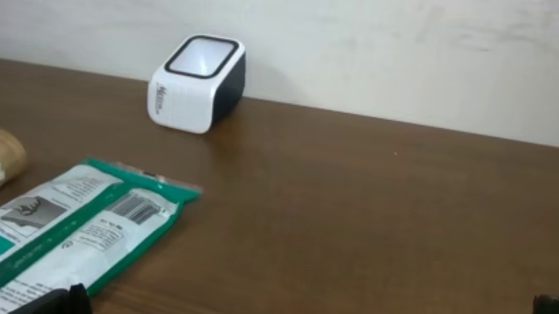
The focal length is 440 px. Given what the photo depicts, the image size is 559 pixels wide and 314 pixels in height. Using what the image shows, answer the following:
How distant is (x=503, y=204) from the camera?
0.444 m

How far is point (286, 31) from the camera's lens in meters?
0.599

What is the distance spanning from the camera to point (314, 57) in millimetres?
604

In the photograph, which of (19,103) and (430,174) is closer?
(430,174)

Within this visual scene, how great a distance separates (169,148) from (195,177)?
0.069 meters

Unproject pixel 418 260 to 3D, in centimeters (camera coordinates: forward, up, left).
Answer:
(36.4, -8.7, -11.7)

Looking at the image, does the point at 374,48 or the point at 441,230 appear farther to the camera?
the point at 374,48

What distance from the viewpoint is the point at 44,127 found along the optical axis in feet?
1.776

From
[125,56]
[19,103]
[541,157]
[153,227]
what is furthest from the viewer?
[125,56]

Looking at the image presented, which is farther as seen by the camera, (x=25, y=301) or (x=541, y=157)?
(x=541, y=157)

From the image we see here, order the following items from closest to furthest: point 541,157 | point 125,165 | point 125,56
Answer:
point 125,165 → point 541,157 → point 125,56

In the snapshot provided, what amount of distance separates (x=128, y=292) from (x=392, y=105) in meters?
0.422

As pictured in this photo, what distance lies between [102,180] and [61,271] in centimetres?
11.4

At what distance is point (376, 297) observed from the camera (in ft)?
1.075

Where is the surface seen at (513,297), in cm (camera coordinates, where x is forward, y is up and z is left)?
(33.3, -10.9, -18.2)

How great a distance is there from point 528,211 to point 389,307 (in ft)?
0.700

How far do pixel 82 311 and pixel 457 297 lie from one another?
11.92 inches

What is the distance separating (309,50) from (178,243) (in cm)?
34.1

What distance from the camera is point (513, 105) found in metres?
0.556

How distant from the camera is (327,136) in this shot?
55.9 cm

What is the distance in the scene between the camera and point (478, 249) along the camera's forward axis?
0.380m

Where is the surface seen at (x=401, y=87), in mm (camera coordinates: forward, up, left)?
(589, 94, -166)

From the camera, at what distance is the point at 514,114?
0.562 metres
